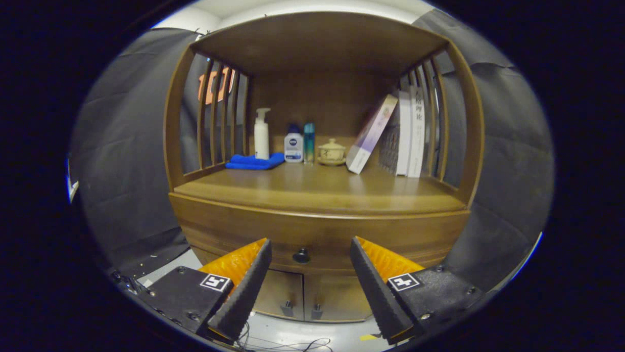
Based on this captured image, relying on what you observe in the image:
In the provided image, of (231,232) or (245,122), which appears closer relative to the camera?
(231,232)

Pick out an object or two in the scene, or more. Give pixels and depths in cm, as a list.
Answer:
- lidded ceramic cup (332, 151): 45.2 cm
- wooden countertop (319, 188): 28.6 cm
- white pump bottle (261, 134): 47.6 cm
- blue cloth (254, 162): 42.5 cm

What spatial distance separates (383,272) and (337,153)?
40.0 centimetres

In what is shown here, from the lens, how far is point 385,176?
0.364 m

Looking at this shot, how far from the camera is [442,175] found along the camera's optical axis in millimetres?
266

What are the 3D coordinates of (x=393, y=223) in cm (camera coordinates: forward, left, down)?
(18.6, -10.4, 7.0)

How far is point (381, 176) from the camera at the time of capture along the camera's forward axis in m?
0.369

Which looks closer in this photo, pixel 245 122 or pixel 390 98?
pixel 390 98

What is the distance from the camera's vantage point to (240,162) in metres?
0.430

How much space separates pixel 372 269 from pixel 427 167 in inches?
13.74

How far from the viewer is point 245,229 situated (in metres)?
0.216

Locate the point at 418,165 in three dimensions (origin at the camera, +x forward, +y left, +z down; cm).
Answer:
(34.6, -26.3, -3.0)

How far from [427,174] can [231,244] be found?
17.39 inches

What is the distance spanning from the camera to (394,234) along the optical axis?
7.48 inches

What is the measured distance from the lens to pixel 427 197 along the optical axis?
0.745ft

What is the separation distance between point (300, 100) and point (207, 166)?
0.378 meters

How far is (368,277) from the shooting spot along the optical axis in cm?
8.5

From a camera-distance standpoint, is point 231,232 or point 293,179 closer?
point 231,232
